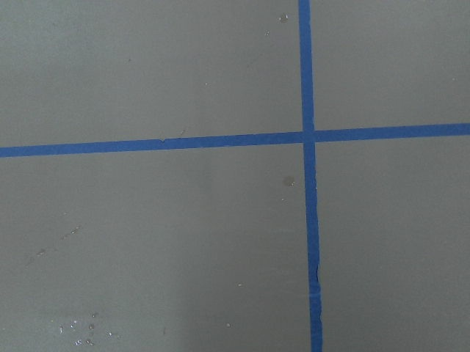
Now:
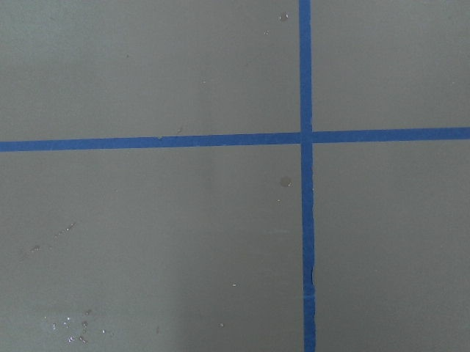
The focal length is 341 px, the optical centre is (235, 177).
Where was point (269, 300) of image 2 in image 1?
[274, 299]
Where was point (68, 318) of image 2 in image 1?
[75, 321]
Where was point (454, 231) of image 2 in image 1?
[457, 226]
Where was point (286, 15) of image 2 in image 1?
[286, 16]
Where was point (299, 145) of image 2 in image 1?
[301, 144]
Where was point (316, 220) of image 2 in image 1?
[320, 218]
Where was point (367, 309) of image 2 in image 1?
[373, 306]
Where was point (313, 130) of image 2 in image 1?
[315, 129]
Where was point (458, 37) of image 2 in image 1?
[457, 34]
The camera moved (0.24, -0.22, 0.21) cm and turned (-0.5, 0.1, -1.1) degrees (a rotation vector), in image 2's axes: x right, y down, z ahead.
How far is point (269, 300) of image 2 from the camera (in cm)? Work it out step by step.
Same point in image 1: (274, 299)
Lens distortion: small
Without the rotation = (274, 299) rotated by (0.5, -0.1, 1.1) degrees = (271, 296)
Disparity in y = 296 − 300 = -4 px, too small to triangulate
Depth by eye ≈ 30.0 cm
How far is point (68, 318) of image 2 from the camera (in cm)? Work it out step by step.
Same point in image 1: (75, 321)
Lens distortion: small
Without the rotation = (75, 321) rotated by (0.5, -0.1, 1.1) degrees = (72, 315)
Disparity in x = 72 − 68 = 4 px, too small to triangulate
Depth by eye ≈ 32.4 cm
